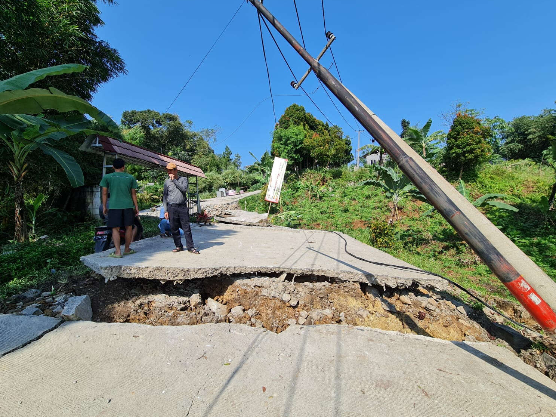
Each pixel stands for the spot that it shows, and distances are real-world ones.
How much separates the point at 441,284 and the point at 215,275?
10.1 feet

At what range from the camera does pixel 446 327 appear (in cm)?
268

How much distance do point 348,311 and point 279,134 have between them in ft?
57.3

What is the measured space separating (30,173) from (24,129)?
392 centimetres

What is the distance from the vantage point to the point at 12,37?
542 cm

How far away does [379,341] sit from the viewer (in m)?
2.08

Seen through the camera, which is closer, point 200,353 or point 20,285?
point 200,353

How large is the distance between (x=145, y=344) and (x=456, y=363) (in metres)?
2.60

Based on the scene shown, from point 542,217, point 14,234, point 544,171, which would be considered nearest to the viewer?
point 14,234

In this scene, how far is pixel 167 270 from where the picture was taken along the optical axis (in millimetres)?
2858

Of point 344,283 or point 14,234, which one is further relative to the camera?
point 14,234

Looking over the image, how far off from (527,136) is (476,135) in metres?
14.7

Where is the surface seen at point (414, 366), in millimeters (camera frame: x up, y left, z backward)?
(-1251, -1083, -1763)

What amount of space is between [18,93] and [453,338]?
230 inches

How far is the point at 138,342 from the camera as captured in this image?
6.25 ft

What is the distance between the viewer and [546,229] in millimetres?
6003

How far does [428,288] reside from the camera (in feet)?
11.0

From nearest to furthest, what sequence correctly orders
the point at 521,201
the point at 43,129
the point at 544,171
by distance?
the point at 43,129 → the point at 521,201 → the point at 544,171

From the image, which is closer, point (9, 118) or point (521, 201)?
point (9, 118)

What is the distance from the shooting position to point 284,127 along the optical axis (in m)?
22.6

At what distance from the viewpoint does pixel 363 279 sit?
3.16 metres

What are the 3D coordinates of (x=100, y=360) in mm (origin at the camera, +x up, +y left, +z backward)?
(-1144, 1335, -1678)

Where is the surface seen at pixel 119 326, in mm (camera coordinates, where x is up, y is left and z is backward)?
(-1130, 1520, -2140)
